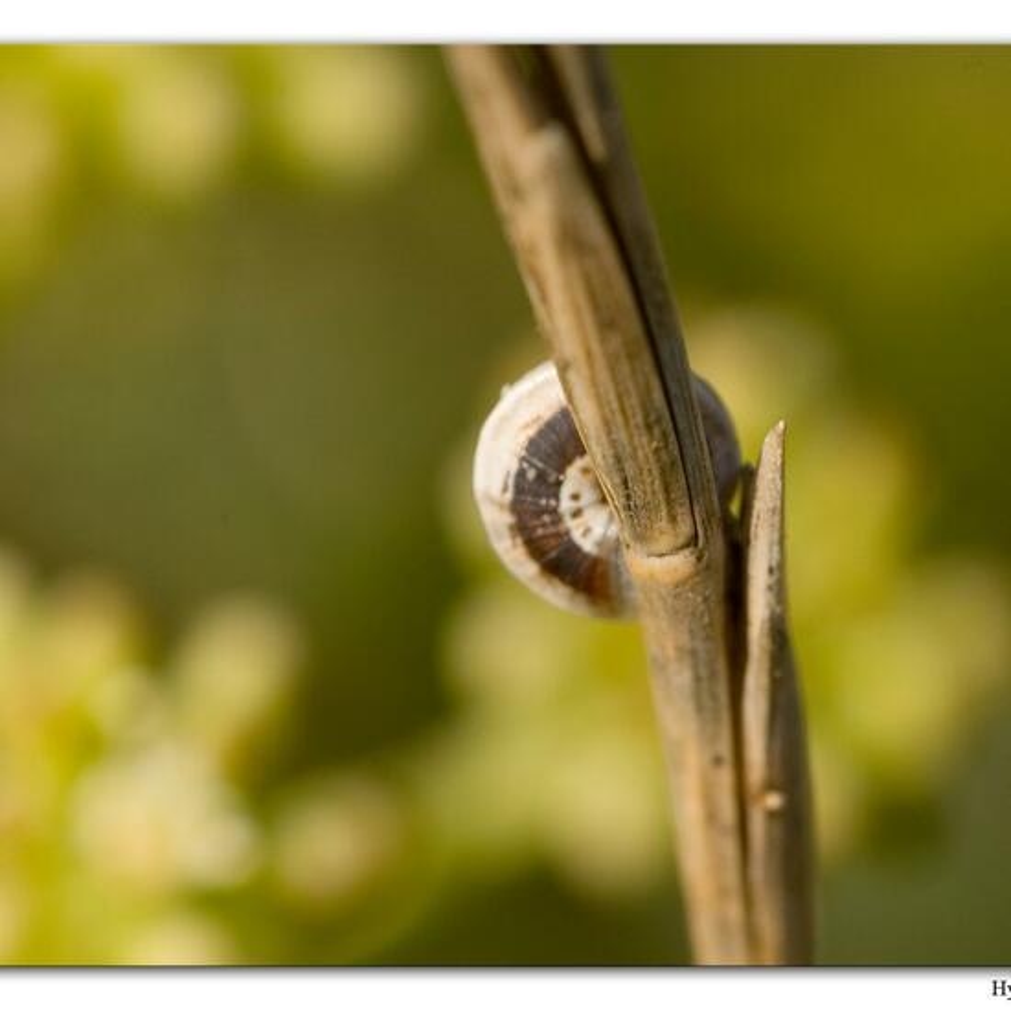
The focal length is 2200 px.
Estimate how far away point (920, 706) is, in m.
0.137
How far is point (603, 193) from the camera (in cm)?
8.0
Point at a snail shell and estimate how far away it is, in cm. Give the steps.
Pixel: (567, 495)
Edges: (548, 363), (583, 613)
Span in pixels = sqrt((583 - 548)**2 + (613 - 363)**2) = 252 px
True span ~ 1.2 cm
Depth = focal length * true span / span in pixels = 2200 * 1.2 / 252 = 10.5 cm
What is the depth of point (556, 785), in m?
0.137
